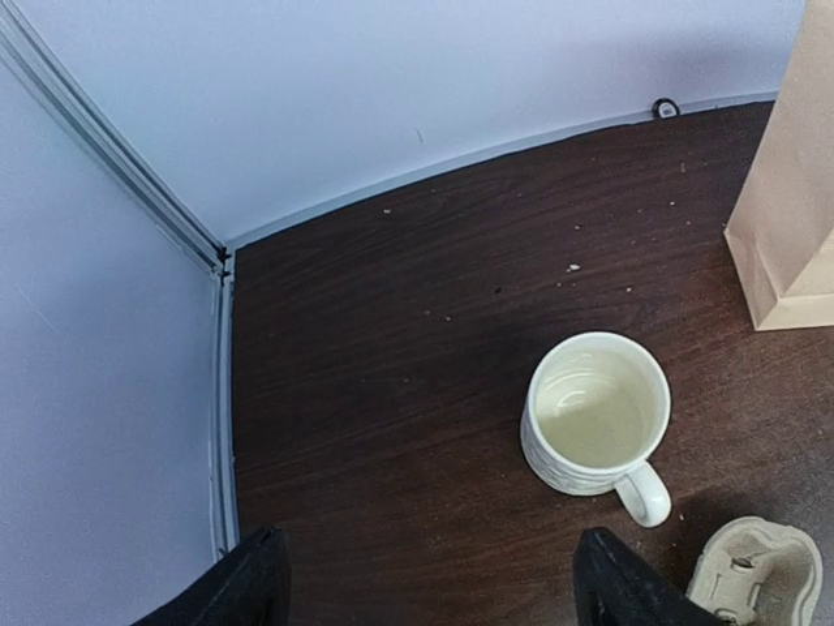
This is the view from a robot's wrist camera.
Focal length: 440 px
(1) From the jaws, how far left or right is the mug located at (x=598, y=416)? Tell me briefly.
Solution: 0.127 m right to line up with the mug located at (x=598, y=416).
(2) How far away does the mug located at (x=598, y=416) sit from the point where this was shot? Tell me briefly.
Solution: The mug located at (x=598, y=416) sits about 0.315 m away.
